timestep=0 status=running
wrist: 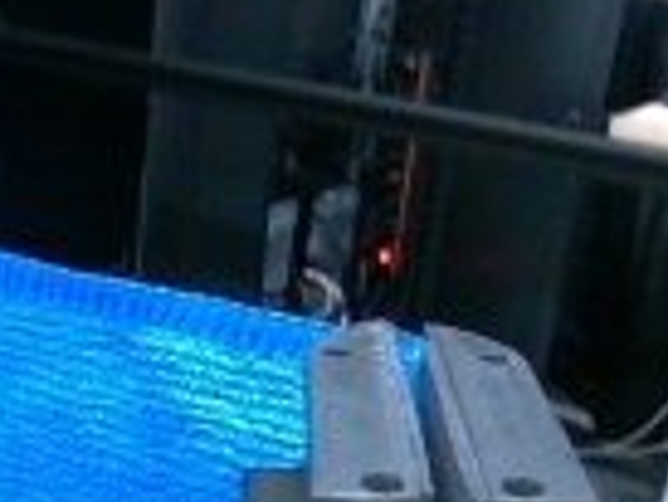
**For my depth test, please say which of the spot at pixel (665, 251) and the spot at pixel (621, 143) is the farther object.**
the spot at pixel (665, 251)

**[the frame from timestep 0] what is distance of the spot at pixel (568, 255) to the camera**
1.55 m

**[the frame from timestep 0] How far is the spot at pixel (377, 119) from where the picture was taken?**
1.17 m

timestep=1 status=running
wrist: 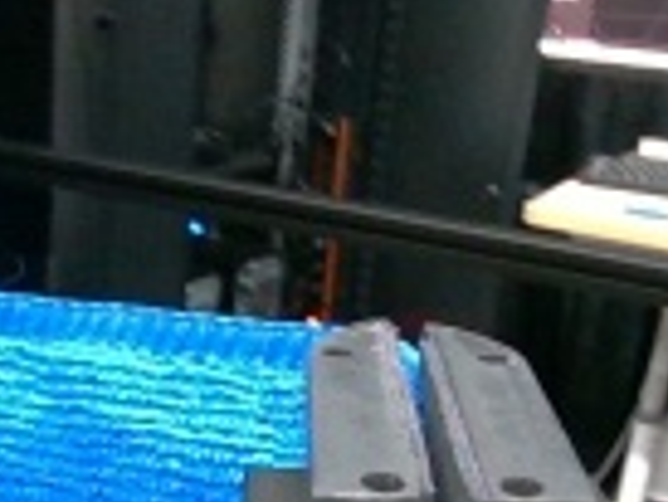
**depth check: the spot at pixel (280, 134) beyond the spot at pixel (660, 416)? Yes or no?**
yes

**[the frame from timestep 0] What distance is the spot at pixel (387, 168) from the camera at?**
2.11 m

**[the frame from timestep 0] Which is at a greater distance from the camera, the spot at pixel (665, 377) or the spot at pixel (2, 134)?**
the spot at pixel (665, 377)

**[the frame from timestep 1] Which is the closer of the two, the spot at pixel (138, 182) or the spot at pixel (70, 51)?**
the spot at pixel (138, 182)

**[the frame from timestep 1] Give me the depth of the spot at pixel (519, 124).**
1.44 m

